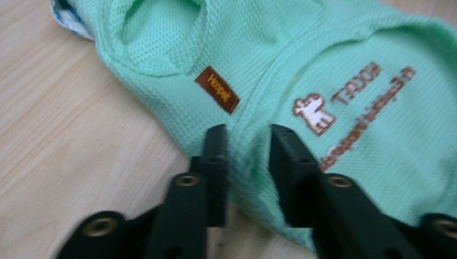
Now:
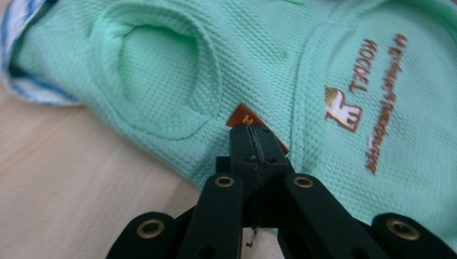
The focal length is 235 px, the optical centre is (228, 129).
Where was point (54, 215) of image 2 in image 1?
[123, 142]
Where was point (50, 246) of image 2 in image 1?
[121, 165]
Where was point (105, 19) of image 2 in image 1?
out of view
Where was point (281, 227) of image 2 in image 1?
on the gripper
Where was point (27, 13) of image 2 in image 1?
out of view
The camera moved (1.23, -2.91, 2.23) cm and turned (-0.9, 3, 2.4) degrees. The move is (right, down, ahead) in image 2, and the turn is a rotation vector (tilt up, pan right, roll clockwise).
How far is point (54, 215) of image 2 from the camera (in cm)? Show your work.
Same point in image 1: (123, 142)
Lens distortion: small
With the camera's turn undone = (123, 142) rotated by (0.9, -3, -2.4) degrees = (109, 143)
Shift in y = 143 - 215 = -72 px
Pixels from centre = 143 - 129 = 14 px
Depth = (focal length * move down - pixels from centre * move ahead) / shift = (235 * (-2.91) - 14 * 2.23) / (-72) = (-683.85 - 31.22) / (-72) = -715.07 / (-72) = 9.9 cm
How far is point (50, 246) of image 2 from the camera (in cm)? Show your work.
Same point in image 1: (121, 165)
Lens distortion: small
With the camera's turn undone = (121, 165) rotated by (0.9, -3, -2.4) degrees = (108, 167)
Shift in y = 167 - 246 = -79 px
Pixels from centre = 167 - 129 = 38 px
Depth = (focal length * move down - pixels from centre * move ahead) / shift = (235 * (-2.91) - 38 * 2.23) / (-79) = (-683.85 - 84.74) / (-79) = -768.59 / (-79) = 9.7 cm
